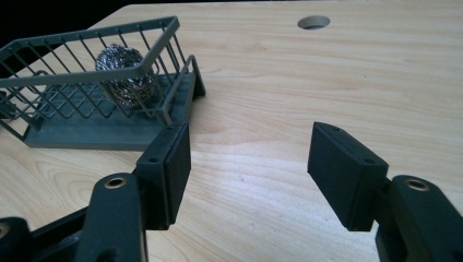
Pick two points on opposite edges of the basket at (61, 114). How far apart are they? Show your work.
True size ≈ 13.4 cm
Edge pixels: (91, 30), (108, 148)
Size in the image = sqrt((108 - 91)^2 + (148 - 30)^2) = 119 px
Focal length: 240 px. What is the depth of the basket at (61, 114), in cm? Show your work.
Distance from the camera = focal length * true size / size in the image = 240 * 13.4 / 119 = 27.0 cm
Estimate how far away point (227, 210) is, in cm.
19.7
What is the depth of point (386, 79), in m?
0.261
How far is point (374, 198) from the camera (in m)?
0.074
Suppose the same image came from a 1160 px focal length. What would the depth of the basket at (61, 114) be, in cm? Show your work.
Distance from the camera = focal length * true size / size in the image = 1160 * 13.4 / 119 = 130.6 cm
